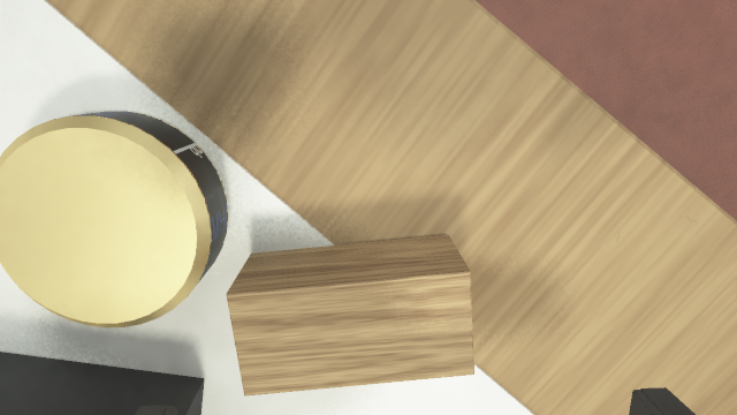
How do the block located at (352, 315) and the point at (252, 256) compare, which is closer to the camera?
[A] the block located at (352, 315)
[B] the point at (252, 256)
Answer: A
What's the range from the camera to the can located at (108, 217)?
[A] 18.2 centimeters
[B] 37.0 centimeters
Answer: A
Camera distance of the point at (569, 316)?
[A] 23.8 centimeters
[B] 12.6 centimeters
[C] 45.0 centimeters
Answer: A
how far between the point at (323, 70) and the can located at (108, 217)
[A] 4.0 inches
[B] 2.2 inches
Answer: A
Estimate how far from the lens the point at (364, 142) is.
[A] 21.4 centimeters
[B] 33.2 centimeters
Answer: A
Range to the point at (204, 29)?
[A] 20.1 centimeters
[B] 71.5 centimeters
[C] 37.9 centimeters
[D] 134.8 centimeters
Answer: A
